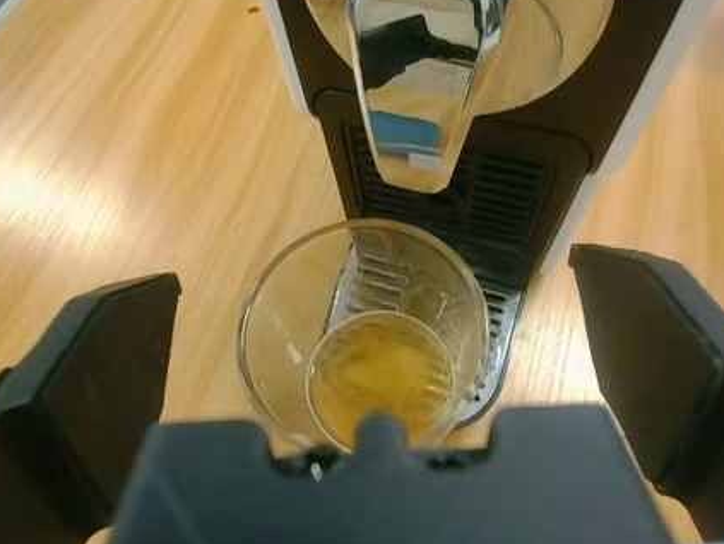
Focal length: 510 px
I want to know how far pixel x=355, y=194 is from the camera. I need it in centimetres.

20 centimetres

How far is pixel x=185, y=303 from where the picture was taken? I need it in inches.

11 inches

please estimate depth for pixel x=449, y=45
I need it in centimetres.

10 centimetres

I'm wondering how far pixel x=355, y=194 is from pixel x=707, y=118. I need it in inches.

9 inches

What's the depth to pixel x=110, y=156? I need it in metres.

0.33 metres

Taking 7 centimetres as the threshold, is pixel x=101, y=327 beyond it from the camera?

Yes

